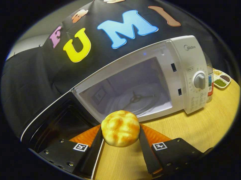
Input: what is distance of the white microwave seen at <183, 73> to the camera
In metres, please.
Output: Approximately 0.123 m.
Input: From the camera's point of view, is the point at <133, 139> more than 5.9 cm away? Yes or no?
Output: Yes
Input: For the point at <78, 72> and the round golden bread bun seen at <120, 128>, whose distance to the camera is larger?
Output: The point at <78, 72> is the farther one.
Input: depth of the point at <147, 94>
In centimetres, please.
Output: About 33.3 cm.
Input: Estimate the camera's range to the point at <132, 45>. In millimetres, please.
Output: 430 mm or so.
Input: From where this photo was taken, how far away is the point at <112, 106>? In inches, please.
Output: Roughly 14.6 in from the viewpoint.
